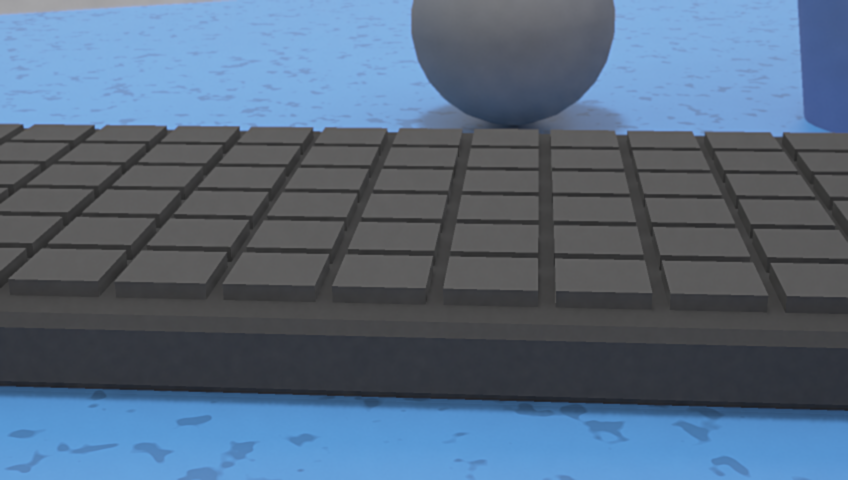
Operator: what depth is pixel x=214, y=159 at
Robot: 299mm.
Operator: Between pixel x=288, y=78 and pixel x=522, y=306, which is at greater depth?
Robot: Pixel x=288, y=78.
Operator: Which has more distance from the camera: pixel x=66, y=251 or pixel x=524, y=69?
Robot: Pixel x=524, y=69.
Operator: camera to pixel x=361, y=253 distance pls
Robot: 234mm.
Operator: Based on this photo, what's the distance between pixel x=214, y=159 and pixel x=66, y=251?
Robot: 70mm.
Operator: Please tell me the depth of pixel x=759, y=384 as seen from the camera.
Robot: 205mm.
